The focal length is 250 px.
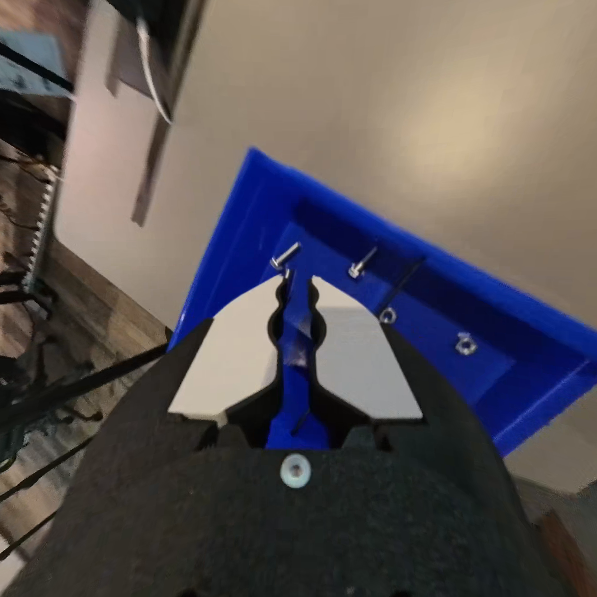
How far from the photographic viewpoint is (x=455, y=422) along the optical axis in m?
0.063

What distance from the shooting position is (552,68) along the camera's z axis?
19.2cm

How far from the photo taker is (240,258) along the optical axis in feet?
0.805

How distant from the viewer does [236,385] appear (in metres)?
0.070

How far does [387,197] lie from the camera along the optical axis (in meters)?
0.247

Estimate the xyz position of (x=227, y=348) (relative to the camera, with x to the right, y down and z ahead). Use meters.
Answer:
(-0.023, 0.016, 0.082)

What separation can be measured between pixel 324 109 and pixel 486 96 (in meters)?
0.139

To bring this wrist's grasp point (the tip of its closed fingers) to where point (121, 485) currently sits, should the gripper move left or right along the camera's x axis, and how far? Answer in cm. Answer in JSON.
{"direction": "left", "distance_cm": 3.4}

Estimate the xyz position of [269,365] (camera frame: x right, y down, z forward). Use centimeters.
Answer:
(-0.9, 2.1, 7.6)

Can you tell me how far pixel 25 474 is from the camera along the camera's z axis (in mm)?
2490

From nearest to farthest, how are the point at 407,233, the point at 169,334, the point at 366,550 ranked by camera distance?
the point at 366,550 → the point at 407,233 → the point at 169,334

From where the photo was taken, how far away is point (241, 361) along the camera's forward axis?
3.05 inches

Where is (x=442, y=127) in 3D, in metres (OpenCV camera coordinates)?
(0.128, -0.151, 0.222)

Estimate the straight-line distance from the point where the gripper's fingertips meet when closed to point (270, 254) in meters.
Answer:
0.153

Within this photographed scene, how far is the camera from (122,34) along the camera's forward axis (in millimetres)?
315

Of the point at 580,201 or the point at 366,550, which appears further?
the point at 580,201

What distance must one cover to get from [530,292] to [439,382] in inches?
8.78

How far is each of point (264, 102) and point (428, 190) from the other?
0.649 ft

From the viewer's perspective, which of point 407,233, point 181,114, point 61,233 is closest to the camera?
point 407,233

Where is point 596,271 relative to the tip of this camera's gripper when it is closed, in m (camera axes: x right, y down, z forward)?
(0.243, -0.012, 0.060)

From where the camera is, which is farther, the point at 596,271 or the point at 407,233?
the point at 596,271

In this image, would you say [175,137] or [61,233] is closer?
[175,137]

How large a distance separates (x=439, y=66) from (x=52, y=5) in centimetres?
215.5

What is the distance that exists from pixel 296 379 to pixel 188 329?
0.452 ft

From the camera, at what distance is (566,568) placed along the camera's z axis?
0.354 meters

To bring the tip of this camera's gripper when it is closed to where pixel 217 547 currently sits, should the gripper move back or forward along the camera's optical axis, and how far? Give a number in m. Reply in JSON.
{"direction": "back", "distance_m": 0.104}

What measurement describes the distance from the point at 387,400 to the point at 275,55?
1.119ft
